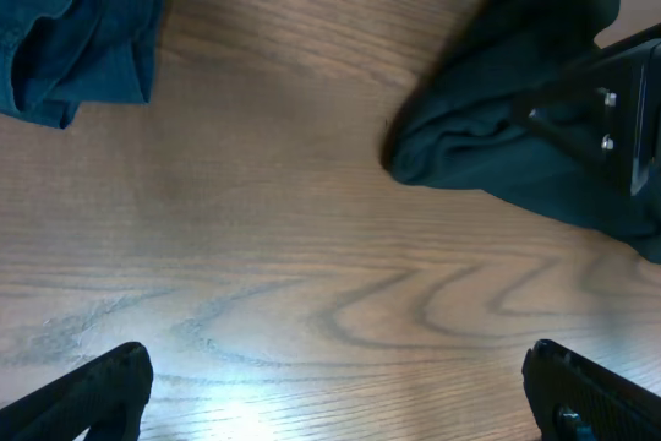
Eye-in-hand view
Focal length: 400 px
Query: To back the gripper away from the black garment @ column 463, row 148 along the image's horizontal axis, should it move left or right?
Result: left
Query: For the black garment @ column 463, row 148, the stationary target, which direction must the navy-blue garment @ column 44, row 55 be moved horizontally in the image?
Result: right
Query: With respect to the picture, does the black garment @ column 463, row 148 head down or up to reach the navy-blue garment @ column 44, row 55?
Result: up
